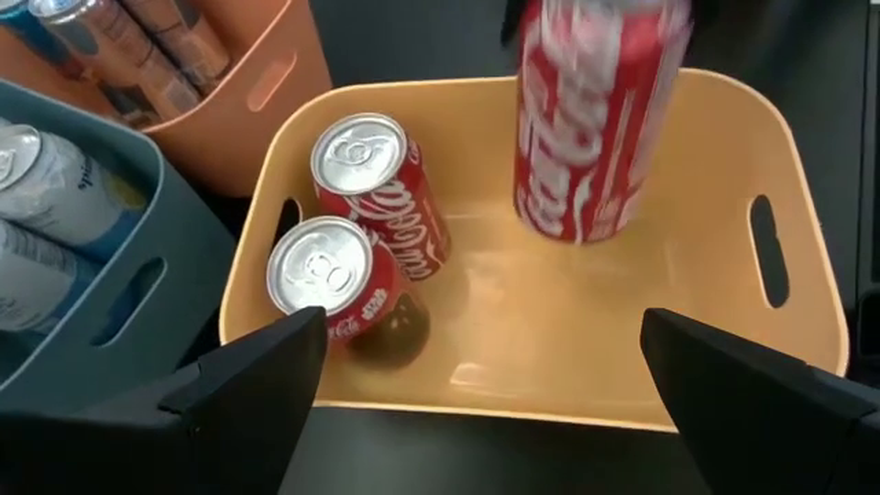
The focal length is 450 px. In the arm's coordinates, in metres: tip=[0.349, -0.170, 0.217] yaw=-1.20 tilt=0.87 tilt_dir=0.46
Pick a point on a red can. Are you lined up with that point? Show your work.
Red can: pixel (602, 47)
Where the gripper would land, going straight down: (492, 436)
Error right in the image: about 0.044 m
Error up in the image: about 0.096 m
Image right, in the arm's axes = (cos(yaw), sin(yaw)) = (cos(-1.20), sin(-1.20)) = (0.362, -0.932)
Image up, in the arm's axes = (-sin(yaw), cos(yaw)) = (0.932, 0.362)
Move = error right * image right + error up * image up = 0.044 * (0.362, -0.932) + 0.096 * (0.932, 0.362) = (0.105, -0.006) m
New position = tip + move = (0.349, -0.170) + (0.105, -0.006) = (0.454, -0.176) m
Distance to move = sqrt(0.105^2 + (-0.006)^2) = 0.105 m
Lined up (within 0.02 m)? 0.105 >= 0.02, so no
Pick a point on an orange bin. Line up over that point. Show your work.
Orange bin: pixel (215, 139)
Where the gripper would land, going straight down: (492, 436)
Error right in the image: about -0.187 m
Error up in the image: about 0.189 m
Image right, in the arm's axes = (cos(yaw), sin(yaw)) = (cos(-1.20), sin(-1.20)) = (0.362, -0.932)
Image up, in the arm's axes = (-sin(yaw), cos(yaw)) = (0.932, 0.362)
Move = error right * image right + error up * image up = -0.187 * (0.362, -0.932) + 0.189 * (0.932, 0.362) = (0.108, 0.243) m
New position = tip + move = (0.349, -0.170) + (0.108, 0.243) = (0.457, 0.073) m
Distance to move = sqrt(0.108^2 + 0.243^2) = 0.266 m
Already lined up (within 0.02 m)? 0.266 >= 0.02, so no
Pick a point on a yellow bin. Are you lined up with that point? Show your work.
Yellow bin: pixel (539, 301)
Where the gripper would land, going straight down: (492, 436)
Error right in the image: about 0.038 m
Error up in the image: about 0.088 m
Image right, in the arm's axes = (cos(yaw), sin(yaw)) = (cos(-1.20), sin(-1.20)) = (0.362, -0.932)
Image up, in the arm's axes = (-sin(yaw), cos(yaw)) = (0.932, 0.362)
Move = error right * image right + error up * image up = 0.038 * (0.362, -0.932) + 0.088 * (0.932, 0.362) = (0.096, -0.004) m
New position = tip + move = (0.349, -0.170) + (0.096, -0.004) = (0.445, -0.174) m
Distance to move = sqrt(0.096^2 + (-0.004)^2) = 0.096 m
Lined up (within 0.02 m)? 0.096 >= 0.02, so no
